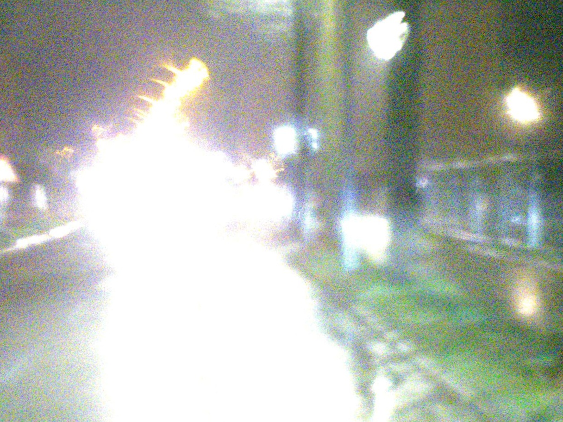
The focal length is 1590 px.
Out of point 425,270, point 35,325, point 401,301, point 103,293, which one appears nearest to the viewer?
point 35,325

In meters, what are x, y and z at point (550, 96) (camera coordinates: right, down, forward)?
(1.68, -0.71, 9.94)

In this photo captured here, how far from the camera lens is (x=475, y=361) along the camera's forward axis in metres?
13.3

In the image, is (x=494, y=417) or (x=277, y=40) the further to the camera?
(x=277, y=40)

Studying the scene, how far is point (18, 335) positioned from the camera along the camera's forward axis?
16792 mm

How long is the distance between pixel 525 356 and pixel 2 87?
1263 inches

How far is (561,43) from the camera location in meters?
9.69

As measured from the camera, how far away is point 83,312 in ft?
62.8

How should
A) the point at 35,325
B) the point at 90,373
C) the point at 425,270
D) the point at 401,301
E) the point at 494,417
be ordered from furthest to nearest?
the point at 425,270 > the point at 401,301 > the point at 35,325 > the point at 90,373 > the point at 494,417

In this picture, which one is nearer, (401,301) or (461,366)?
(461,366)

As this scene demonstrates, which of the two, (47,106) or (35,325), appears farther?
(47,106)

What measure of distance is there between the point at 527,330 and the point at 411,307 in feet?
10.8

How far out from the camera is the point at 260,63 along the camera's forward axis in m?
50.8

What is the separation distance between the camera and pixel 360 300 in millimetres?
21079

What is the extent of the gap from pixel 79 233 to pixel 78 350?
2980cm

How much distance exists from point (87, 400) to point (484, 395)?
9.41ft

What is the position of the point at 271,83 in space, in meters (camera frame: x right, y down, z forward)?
(-0.34, -4.08, 50.91)

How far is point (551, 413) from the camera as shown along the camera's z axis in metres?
9.58

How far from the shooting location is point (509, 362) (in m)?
13.4

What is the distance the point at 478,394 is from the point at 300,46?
131 ft

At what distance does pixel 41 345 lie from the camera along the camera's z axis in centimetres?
1563

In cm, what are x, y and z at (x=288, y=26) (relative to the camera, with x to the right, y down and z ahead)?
(22, -590, 5095)

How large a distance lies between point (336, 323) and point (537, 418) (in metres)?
41.3
